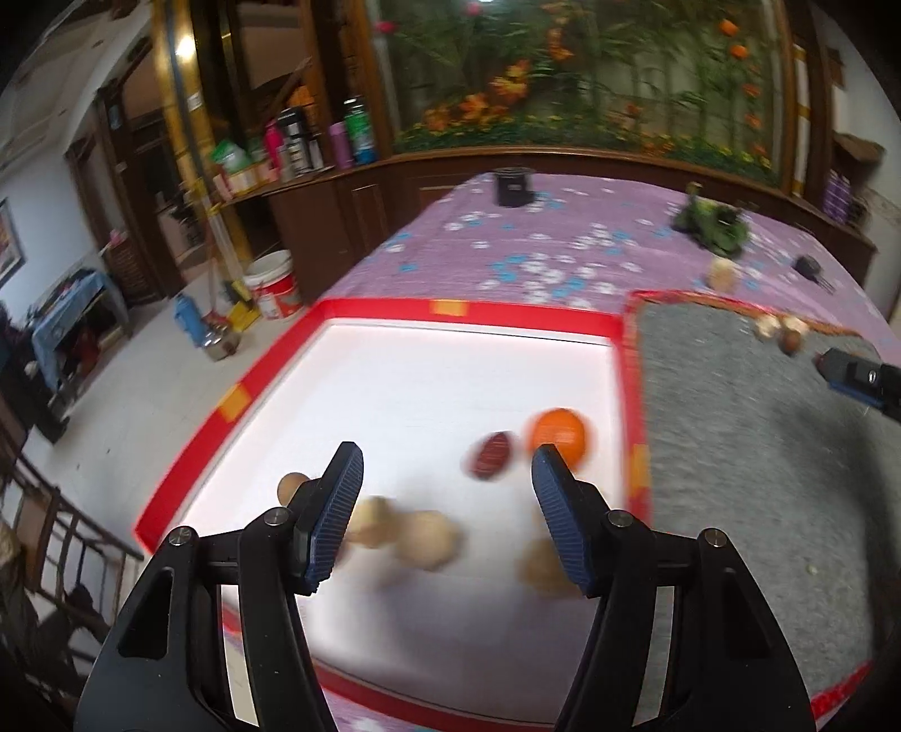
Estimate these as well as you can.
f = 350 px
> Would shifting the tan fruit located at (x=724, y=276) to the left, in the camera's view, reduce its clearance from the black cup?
yes
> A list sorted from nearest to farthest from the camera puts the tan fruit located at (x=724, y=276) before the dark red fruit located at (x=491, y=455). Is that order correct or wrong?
wrong
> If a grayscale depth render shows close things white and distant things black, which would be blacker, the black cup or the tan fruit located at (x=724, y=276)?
the black cup
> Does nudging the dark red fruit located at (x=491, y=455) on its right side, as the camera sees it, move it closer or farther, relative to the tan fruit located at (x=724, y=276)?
farther
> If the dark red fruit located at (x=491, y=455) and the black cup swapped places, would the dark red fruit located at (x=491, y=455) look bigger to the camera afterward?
no
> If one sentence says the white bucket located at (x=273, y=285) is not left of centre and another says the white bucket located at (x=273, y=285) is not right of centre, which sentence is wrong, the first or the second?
the first
